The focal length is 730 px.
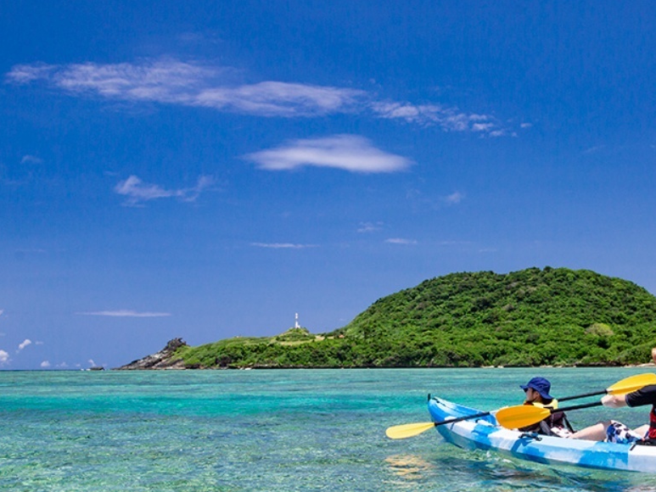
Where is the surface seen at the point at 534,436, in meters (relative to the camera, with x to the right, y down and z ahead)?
(2.96, 2.75, 10.11)

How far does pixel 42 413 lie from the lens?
23576 millimetres

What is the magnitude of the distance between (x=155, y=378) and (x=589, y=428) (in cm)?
6600

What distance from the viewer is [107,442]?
1490cm

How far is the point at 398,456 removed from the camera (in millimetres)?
11556

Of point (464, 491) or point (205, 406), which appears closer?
point (464, 491)

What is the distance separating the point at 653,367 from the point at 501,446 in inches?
2609

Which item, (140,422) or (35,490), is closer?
(35,490)

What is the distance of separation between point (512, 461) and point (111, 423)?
12.3m

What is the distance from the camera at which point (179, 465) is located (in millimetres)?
11257

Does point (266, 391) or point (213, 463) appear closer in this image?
point (213, 463)

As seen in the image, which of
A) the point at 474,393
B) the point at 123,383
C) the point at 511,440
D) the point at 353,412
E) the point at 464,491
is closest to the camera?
the point at 464,491

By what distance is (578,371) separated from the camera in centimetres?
6654

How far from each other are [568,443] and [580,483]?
3.45ft

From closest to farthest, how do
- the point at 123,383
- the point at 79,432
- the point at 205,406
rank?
the point at 79,432, the point at 205,406, the point at 123,383

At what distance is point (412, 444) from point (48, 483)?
606cm

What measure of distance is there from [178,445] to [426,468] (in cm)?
566

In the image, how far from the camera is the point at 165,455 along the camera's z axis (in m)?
12.5

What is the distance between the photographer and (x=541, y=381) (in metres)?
10.9

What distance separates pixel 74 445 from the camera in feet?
47.2

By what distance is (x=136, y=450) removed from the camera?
1335 centimetres

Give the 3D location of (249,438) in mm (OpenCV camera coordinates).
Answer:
(-1573, 3938, 15054)

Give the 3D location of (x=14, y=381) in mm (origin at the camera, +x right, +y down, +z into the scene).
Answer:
(-25943, 11552, 64968)
